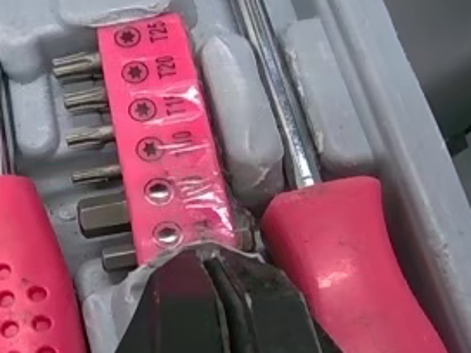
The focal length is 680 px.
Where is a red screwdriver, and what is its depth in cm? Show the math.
Location: (326, 234)
Opposite edges: (275, 262), (382, 217)
Size in pixels = √((382 − 275)² + (262 − 217)²) = 116 px
True size ≈ 1.8 cm
Distance from the camera = focal length × true size / size in pixels = 680 × 1.8 / 116 = 10.6 cm
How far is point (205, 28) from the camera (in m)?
0.132
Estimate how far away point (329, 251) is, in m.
0.104
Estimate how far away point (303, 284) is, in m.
0.105
